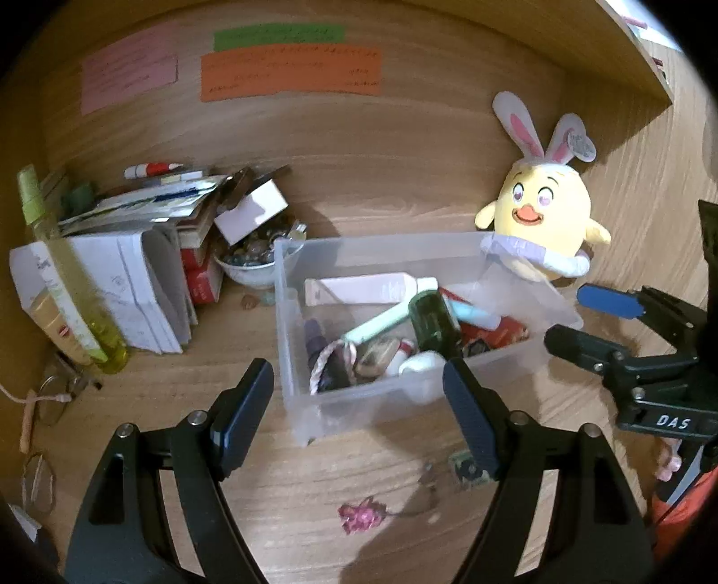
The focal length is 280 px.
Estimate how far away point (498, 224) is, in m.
0.36
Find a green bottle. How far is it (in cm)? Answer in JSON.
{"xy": [433, 326], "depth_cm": 22.6}
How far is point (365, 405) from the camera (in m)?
0.15
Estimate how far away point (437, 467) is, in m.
0.17
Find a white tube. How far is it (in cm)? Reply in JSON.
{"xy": [359, 290], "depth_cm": 28.7}
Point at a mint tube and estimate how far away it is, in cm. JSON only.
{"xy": [375, 324], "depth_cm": 25.4}
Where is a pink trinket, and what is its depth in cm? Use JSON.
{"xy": [361, 517], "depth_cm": 13.8}
